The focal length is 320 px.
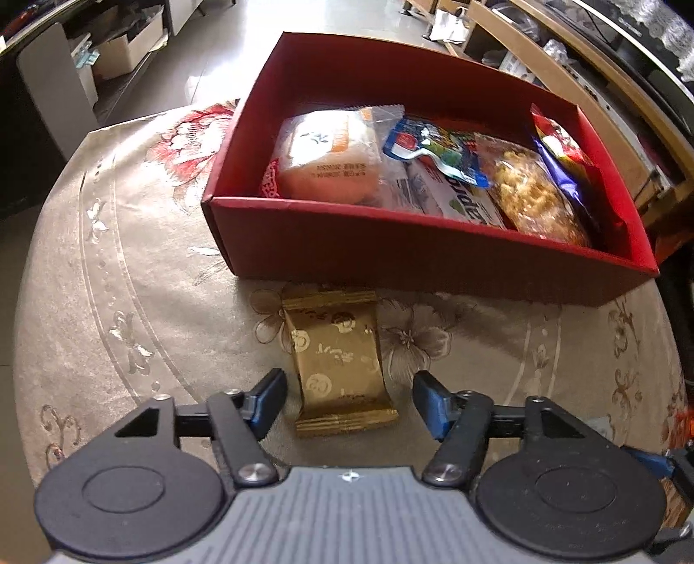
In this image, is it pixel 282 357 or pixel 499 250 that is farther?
pixel 282 357

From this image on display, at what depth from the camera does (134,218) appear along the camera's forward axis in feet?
0.57

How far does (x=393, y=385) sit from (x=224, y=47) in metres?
1.09

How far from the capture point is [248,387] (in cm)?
15.3

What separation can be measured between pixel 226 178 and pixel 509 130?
0.840 feet

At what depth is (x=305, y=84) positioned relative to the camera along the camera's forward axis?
21.1 cm

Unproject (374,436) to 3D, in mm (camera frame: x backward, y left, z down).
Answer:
(-154, -12, 68)

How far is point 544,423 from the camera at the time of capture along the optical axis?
0.265 feet

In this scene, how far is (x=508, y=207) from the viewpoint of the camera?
18.0 cm

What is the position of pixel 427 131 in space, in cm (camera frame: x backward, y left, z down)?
(-18.5, -5.0, -11.2)

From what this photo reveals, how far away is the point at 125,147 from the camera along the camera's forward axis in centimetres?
19.0

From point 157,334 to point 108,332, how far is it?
0.114ft

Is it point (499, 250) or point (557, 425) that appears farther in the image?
point (499, 250)

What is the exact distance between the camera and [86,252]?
16.0 centimetres

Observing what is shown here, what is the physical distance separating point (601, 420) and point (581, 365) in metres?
0.05

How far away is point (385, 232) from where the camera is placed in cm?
12.6

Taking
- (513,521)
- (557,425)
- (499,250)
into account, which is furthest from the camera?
(499,250)

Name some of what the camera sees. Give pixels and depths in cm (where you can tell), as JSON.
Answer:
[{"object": "gold snack packet", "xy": [343, 360], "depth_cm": 15.4}, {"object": "bun packet", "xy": [330, 156], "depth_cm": 13.9}, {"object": "red box", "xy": [391, 252], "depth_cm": 14.1}, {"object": "blue pouch", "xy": [434, 152], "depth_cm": 17.3}, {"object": "cardboard box", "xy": [122, 52]}]
